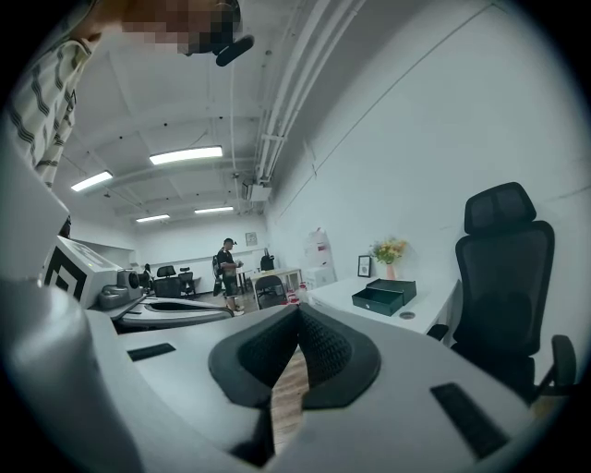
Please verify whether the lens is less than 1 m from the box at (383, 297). Yes.
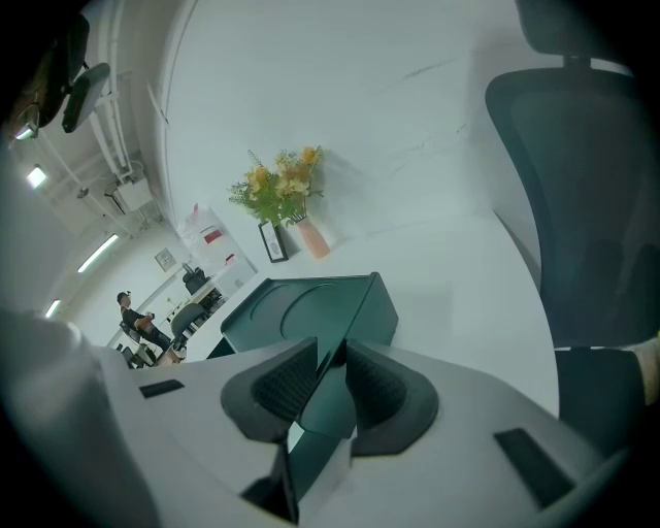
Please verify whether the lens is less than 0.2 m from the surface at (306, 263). No.
